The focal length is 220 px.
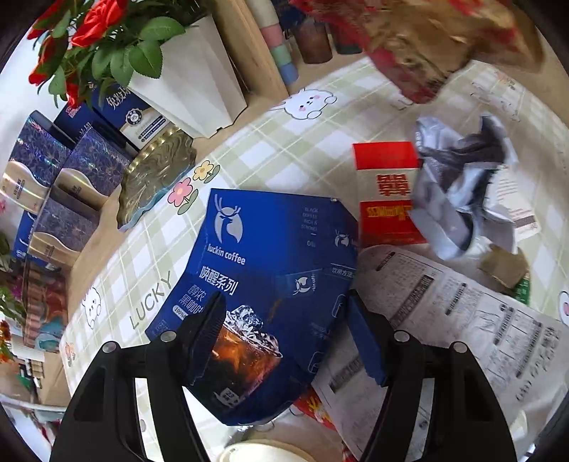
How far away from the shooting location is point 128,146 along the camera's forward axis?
1.342ft

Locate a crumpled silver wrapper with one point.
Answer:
(459, 185)

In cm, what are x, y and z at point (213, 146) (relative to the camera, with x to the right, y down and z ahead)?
(-11.2, -14.5, 32.3)

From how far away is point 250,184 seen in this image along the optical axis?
0.220 meters

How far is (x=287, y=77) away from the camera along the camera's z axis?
1.051 ft

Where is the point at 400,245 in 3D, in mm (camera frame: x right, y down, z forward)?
(82, 6, 137)

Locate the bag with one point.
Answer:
(427, 43)

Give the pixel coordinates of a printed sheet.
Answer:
(462, 320)

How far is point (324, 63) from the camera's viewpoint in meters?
0.343

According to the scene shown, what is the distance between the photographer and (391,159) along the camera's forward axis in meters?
0.153

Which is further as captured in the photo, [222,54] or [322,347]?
[222,54]

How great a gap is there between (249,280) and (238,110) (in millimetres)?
310

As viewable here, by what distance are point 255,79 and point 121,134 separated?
357 mm

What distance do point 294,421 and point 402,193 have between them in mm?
186

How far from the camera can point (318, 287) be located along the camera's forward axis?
0.119 metres

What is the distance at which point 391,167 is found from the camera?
0.150 metres

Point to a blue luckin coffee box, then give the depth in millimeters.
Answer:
(270, 270), 141 millimeters

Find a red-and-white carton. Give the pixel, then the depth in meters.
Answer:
[384, 192], 0.144 meters

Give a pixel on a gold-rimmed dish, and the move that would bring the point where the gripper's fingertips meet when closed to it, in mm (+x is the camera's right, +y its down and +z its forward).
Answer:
(157, 178), offset (-234, -142, 218)

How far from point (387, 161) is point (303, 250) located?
0.100 meters

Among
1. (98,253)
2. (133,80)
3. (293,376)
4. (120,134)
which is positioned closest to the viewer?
(293,376)

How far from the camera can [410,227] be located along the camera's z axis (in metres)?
0.129
